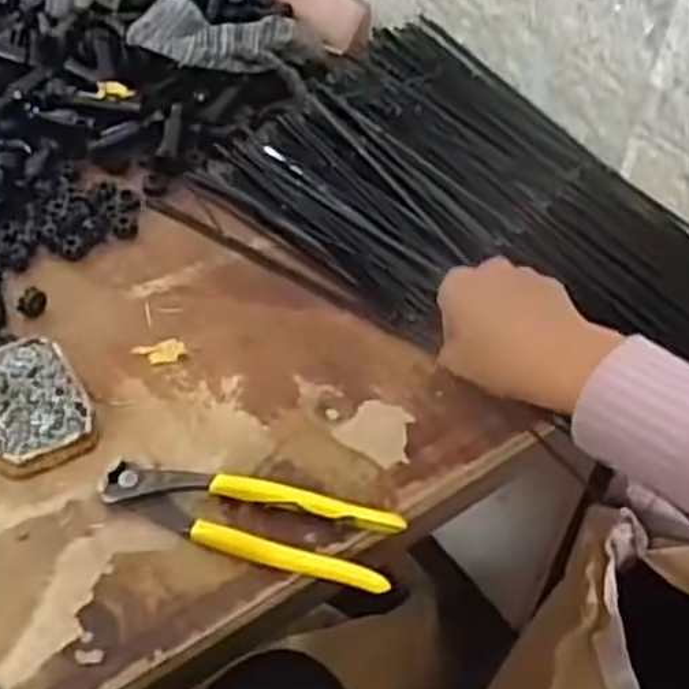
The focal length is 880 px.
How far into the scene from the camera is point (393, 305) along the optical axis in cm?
59.6

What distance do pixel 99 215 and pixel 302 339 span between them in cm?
18.4

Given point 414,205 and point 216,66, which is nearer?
point 414,205

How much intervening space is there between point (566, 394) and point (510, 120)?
11.54 inches

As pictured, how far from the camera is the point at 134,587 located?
458 millimetres

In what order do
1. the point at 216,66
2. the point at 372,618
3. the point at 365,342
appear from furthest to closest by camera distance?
the point at 372,618, the point at 216,66, the point at 365,342

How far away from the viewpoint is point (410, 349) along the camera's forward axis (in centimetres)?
57.5

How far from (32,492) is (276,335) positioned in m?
0.18

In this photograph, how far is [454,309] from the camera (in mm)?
505

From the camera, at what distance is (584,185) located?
62.2 cm

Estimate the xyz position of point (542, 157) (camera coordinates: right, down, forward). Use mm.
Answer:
(143, -135, 638)

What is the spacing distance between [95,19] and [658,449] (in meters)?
0.60

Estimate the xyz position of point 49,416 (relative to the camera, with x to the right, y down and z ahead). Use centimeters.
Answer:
(-17.0, 4.1, 51.2)

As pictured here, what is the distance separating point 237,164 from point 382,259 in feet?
0.48

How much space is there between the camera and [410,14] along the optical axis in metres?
0.75

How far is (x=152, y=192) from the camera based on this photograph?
671 millimetres

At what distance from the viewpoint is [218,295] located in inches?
23.95

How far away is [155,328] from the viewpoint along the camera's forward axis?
58.4 cm

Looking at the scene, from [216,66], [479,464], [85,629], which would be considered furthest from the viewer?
[216,66]

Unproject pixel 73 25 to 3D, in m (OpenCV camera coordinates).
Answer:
(-0.228, -0.269, 0.745)

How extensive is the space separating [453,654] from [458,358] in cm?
67.6

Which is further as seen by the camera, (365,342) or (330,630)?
(330,630)

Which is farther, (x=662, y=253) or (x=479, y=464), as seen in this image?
(x=662, y=253)
